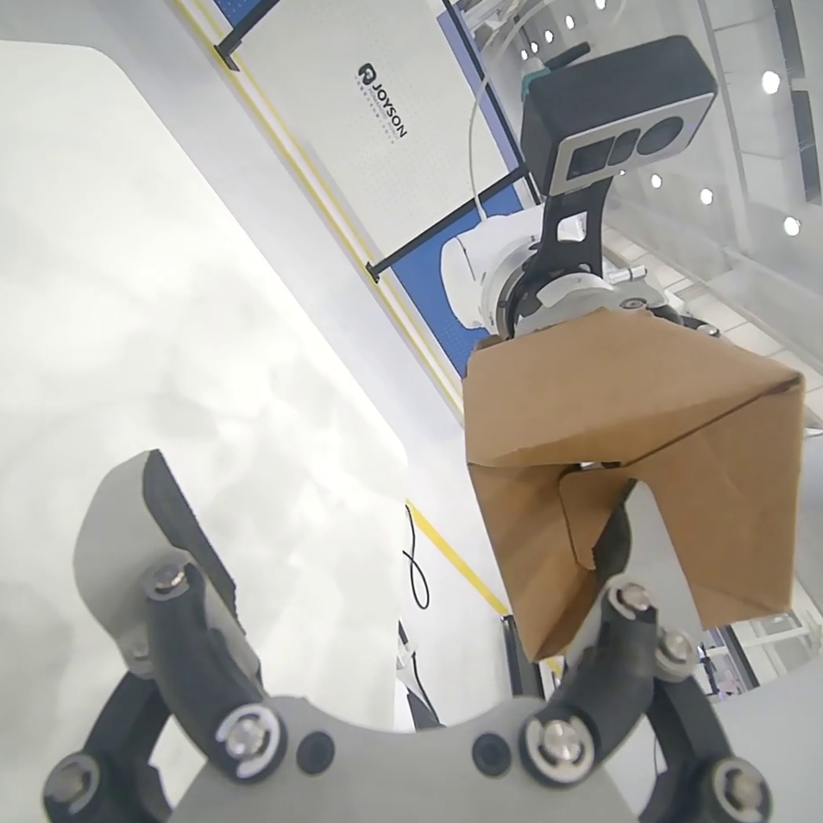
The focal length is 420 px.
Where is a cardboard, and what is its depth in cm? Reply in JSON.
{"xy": [702, 418], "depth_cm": 9.8}
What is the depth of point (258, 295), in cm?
45.8
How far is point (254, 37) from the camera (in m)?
2.12
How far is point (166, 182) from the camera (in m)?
0.38
